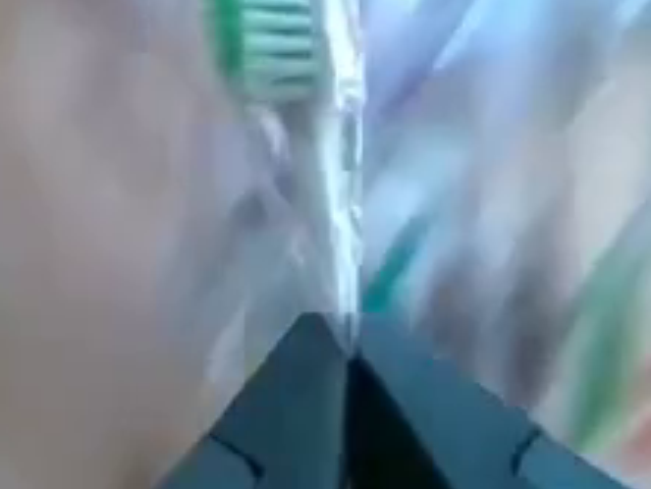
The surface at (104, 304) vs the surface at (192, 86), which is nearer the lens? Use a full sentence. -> Between the surface at (104, 304) and the surface at (192, 86), the one closer to the camera is the surface at (104, 304).
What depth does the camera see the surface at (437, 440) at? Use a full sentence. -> By my estimate, the surface at (437, 440) is 7.4 centimetres from the camera.
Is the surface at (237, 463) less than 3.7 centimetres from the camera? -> No.
